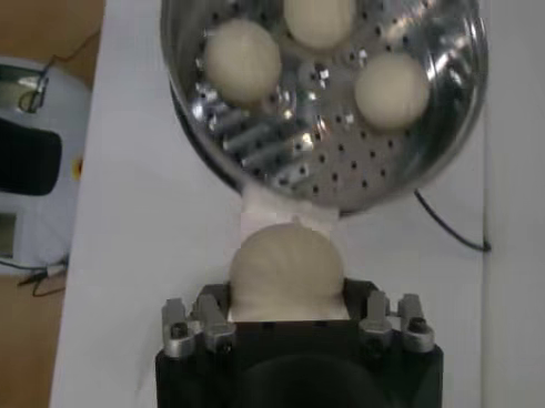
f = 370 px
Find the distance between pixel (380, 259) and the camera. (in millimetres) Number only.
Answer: 538
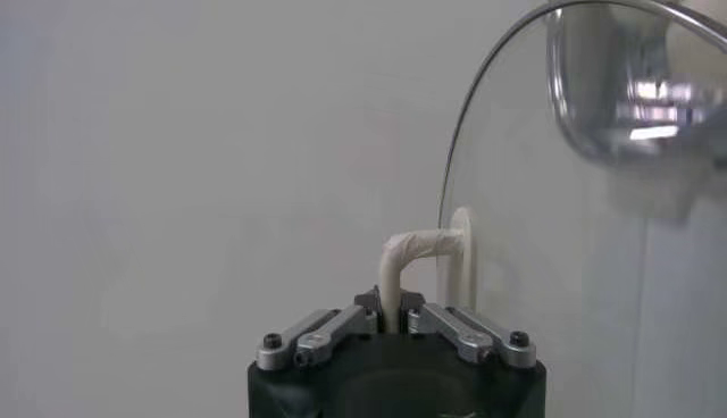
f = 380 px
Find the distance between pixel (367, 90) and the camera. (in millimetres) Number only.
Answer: 552
